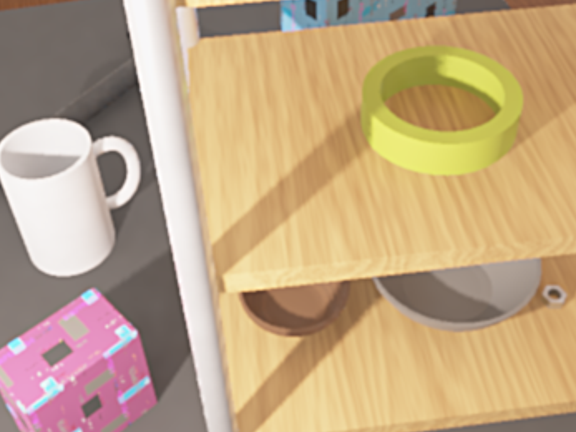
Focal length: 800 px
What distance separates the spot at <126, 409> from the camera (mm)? 574 millimetres.
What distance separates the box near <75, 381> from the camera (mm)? 514 millimetres.
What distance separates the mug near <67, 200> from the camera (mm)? 625 millimetres.
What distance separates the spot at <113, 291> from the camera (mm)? 670 millimetres.
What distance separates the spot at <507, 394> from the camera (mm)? 578 millimetres.
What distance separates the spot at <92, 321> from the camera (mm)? 538 millimetres.
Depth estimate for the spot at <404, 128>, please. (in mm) 467 millimetres.
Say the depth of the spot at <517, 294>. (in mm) 610 millimetres.
